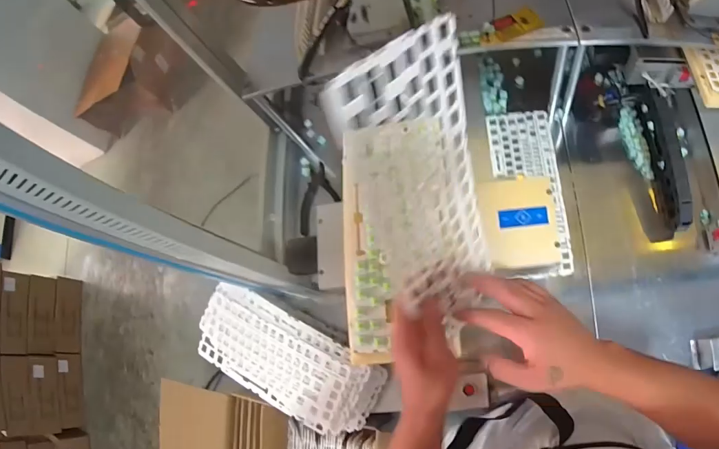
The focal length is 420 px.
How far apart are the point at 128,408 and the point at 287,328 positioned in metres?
1.541

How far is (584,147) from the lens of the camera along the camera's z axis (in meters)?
0.740

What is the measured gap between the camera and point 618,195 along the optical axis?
0.694 metres

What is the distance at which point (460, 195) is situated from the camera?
15.71 inches

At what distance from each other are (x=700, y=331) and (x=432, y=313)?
582 mm

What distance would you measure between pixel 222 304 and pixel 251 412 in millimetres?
315

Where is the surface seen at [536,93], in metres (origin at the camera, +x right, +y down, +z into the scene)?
(0.352, -0.283, 0.796)

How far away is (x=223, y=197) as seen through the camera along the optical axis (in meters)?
1.656

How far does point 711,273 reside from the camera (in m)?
0.595

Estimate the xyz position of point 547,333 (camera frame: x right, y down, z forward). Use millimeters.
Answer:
(172, 101, 355)

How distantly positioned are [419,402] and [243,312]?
462 millimetres

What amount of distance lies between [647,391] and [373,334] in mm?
337

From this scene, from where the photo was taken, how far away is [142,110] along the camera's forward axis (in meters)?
2.071

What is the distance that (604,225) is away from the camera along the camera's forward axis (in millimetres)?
686

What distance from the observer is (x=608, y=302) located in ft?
2.112

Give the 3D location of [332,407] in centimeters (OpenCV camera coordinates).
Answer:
(-5.6, 29.3, 64.5)

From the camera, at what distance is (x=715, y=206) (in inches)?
22.54
